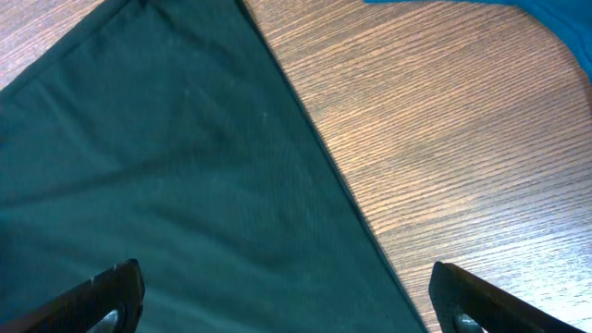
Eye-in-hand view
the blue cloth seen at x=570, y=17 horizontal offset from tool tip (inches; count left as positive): -6.5
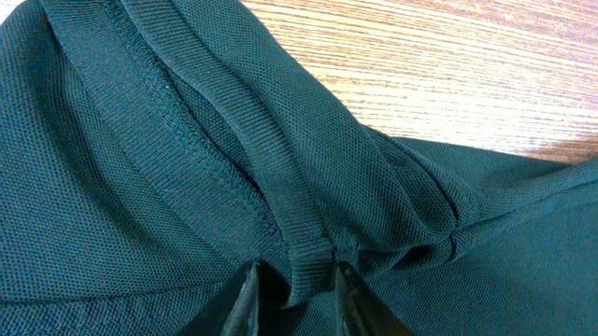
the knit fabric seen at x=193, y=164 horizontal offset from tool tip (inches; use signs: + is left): +1.2
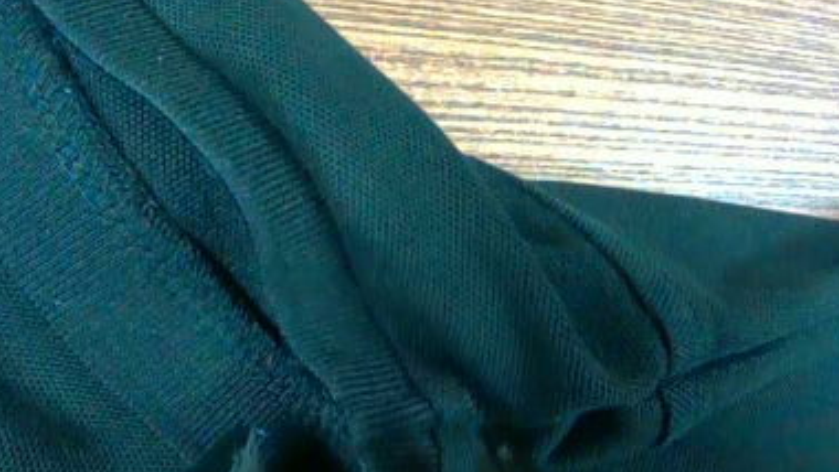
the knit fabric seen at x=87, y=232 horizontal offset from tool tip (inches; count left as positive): +1.6
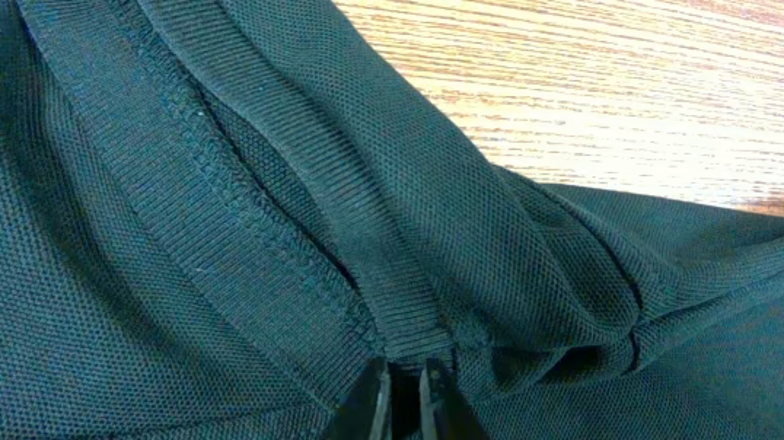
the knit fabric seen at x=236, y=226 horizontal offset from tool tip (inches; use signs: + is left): +1.4
